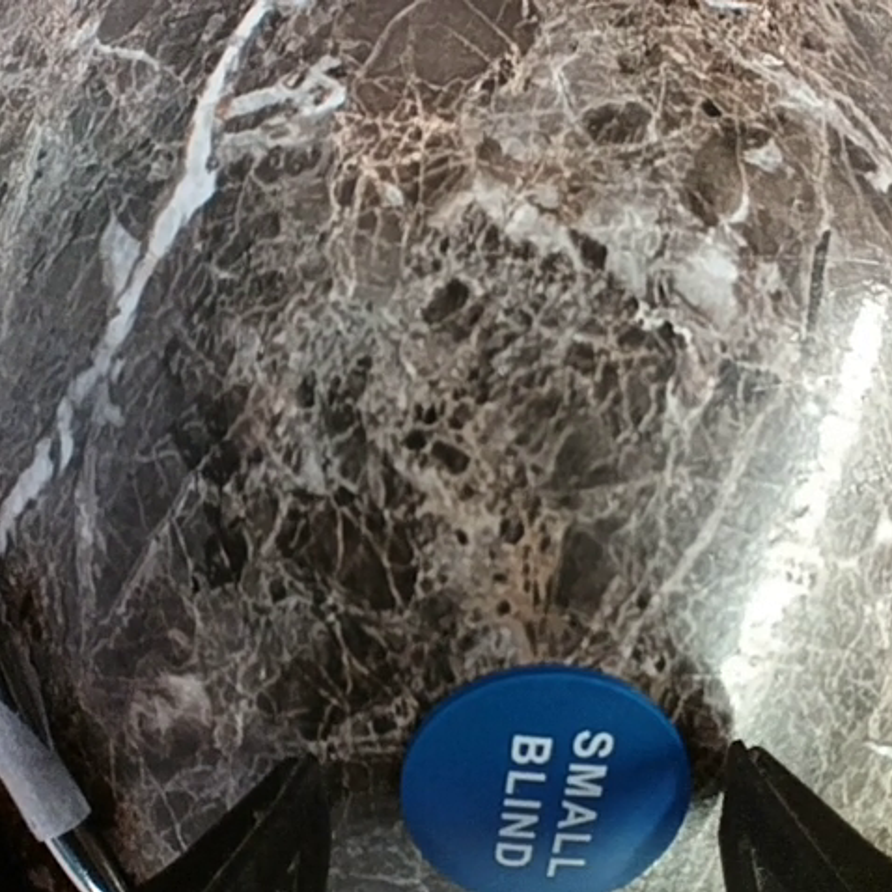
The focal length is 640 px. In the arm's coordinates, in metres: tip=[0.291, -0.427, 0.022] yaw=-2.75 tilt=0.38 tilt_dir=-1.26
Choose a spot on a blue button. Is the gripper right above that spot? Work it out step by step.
Blue button: pixel (549, 775)
Spot straight below the gripper: (525, 789)
Error right in the image ≈ 0.004 m
Error up in the image ≈ 0.004 m
Image right, in the arm's axes = (cos(yaw), sin(yaw)) = (cos(-2.75), sin(-2.75)) = (-0.924, -0.382)
Image up, in the arm's axes = (-sin(yaw), cos(yaw)) = (0.382, -0.924)
Move = error right × image right + error up × image up = 0.004 × (-0.924, -0.382) + 0.004 × (0.382, -0.924) = (-0.002, -0.005) m
Goal = tip + move = (0.291, -0.427) + (-0.002, -0.005) = (0.289, -0.432) m
Distance to move = √((-0.002)² + (-0.005)²) = 0.005 m
Lined up (within 0.02 m)? 0.005 < 0.02, so yes
